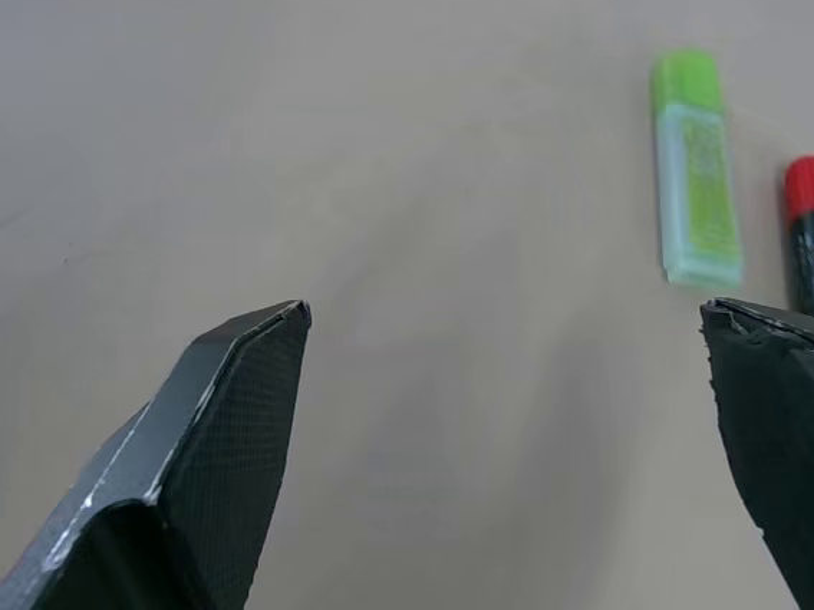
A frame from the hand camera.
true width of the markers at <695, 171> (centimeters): 2.7
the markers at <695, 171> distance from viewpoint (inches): 8.5
